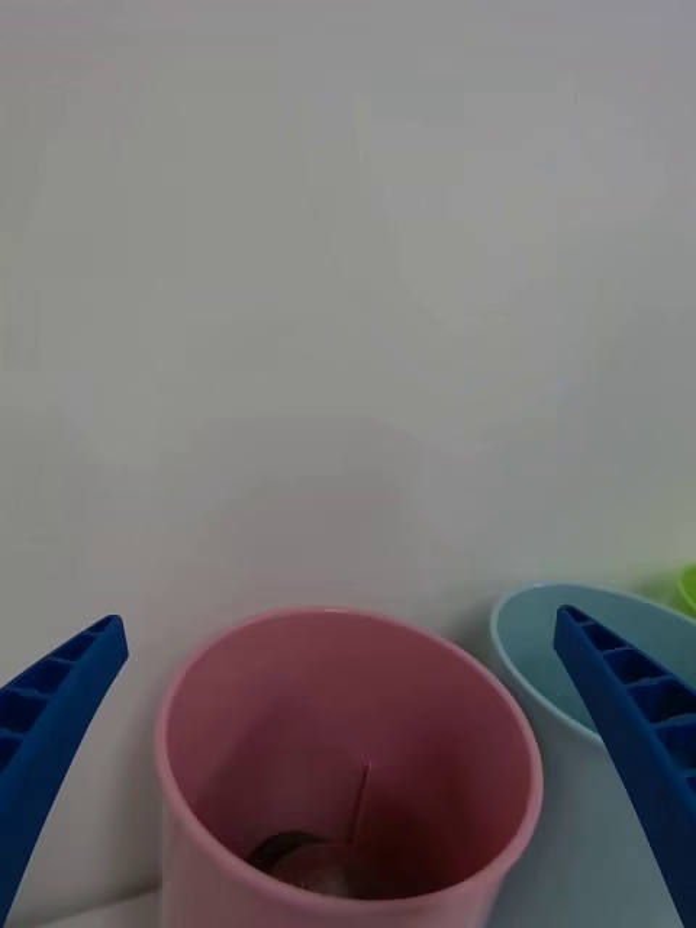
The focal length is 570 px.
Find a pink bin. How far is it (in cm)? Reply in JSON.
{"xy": [348, 754], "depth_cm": 33.9}
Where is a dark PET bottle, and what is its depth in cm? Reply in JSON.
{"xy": [306, 857], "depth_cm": 34.2}
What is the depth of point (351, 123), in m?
0.255
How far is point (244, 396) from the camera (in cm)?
27.7
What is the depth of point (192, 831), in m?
0.193
